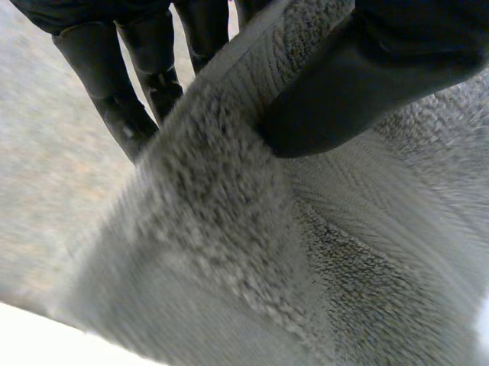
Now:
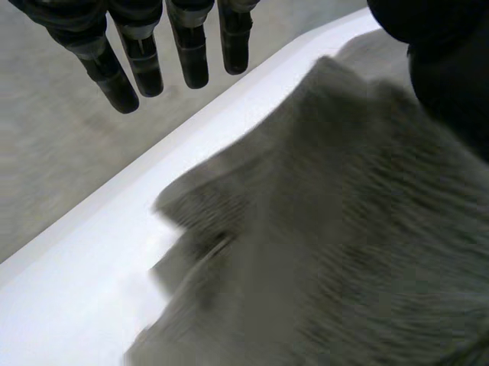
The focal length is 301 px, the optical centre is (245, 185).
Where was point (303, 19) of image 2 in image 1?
out of view
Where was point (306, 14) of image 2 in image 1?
out of view
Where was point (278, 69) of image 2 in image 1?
out of view
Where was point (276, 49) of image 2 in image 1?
out of view
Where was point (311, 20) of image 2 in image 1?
out of view
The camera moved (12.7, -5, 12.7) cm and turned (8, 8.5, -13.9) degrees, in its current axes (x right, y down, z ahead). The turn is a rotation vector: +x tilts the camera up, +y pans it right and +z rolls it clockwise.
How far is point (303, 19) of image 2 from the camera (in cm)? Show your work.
Same point in image 1: out of view, so can't triangulate
Estimated depth ~ 89.5 cm
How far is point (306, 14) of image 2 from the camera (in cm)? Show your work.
Same point in image 1: out of view, so can't triangulate
Estimated depth ~ 90.0 cm
